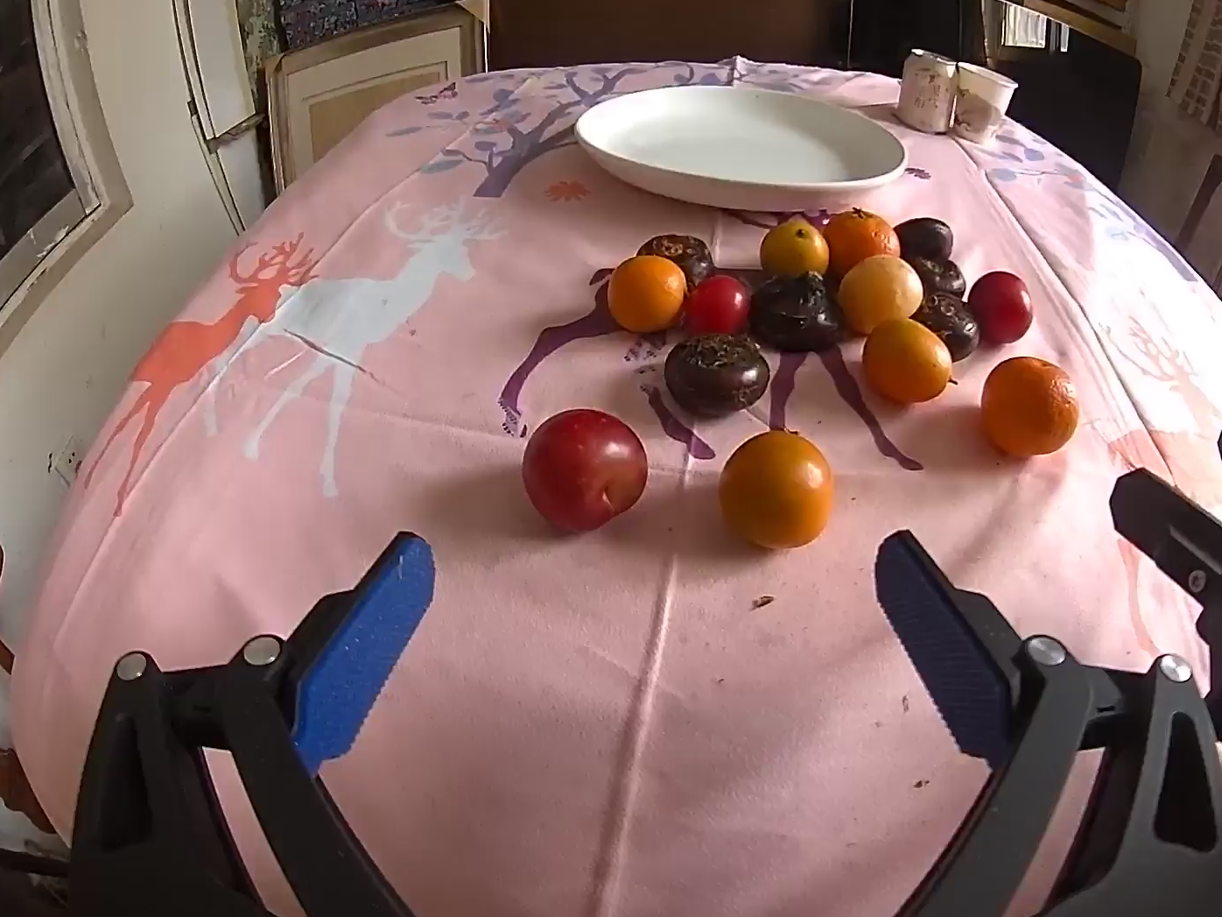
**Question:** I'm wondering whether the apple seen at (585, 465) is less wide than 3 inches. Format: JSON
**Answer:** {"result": true}

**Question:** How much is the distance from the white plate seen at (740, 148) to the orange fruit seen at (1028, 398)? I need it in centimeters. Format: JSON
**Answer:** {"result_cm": 32.2}

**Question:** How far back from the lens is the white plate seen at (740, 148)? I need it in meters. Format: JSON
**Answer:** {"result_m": 0.415}

